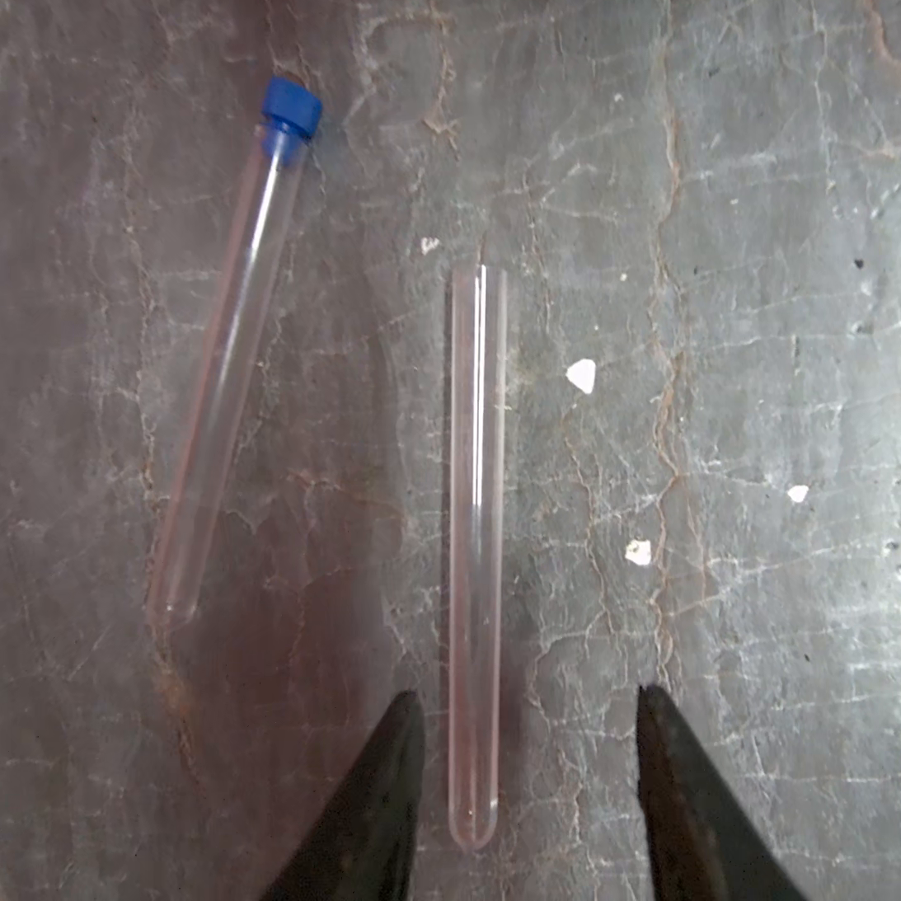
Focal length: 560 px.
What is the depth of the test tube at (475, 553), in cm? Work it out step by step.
Real span: about 16.1 cm
Endpoints: (472, 849), (479, 265)
Apparent span = sqrt((479 - 472)^2 + (849 - 265)^2) = 584 px
Depth = focal length * real span / apparent span = 560 * 16.1 / 584 = 15.4 cm
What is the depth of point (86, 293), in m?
0.199
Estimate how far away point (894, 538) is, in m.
0.141
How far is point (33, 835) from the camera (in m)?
0.201
